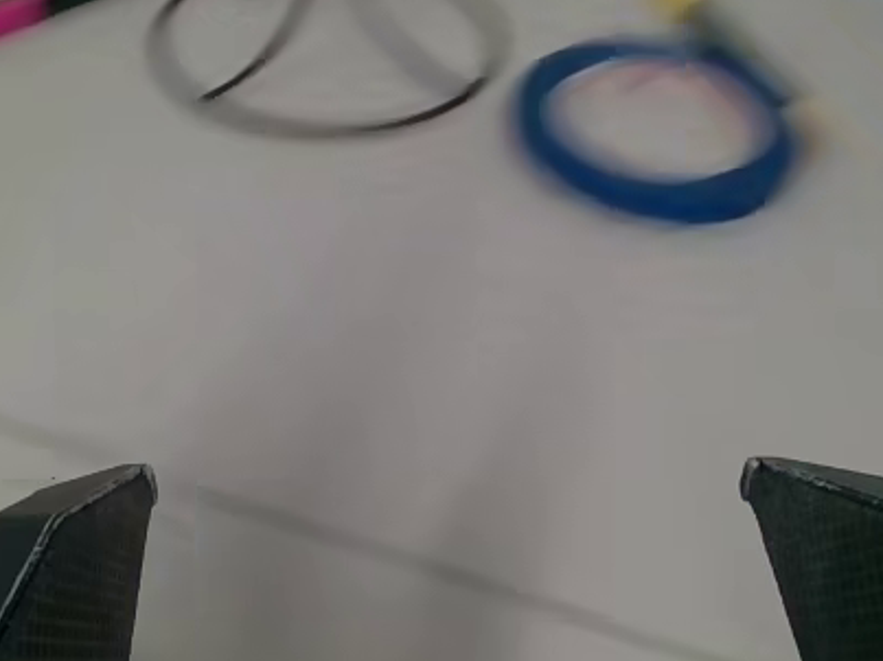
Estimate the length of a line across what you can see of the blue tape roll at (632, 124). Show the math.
Physical span ≈ 11.9 cm
Edges: (518, 104), (796, 154)
Span in pixels = √((796 − 518)² + (154 − 104)²) = 282 px
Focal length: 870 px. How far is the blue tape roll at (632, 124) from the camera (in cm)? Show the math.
Depth = focal length × physical span / span in pixels = 870 × 11.9 / 282 = 36.7 cm
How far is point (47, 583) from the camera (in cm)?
7.0
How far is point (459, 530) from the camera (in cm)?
25.2
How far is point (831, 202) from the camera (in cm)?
35.0
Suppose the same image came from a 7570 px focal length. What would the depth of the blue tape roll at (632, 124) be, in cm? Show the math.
Depth = focal length × physical span / span in pixels = 7570 × 11.9 / 282 = 319.4 cm
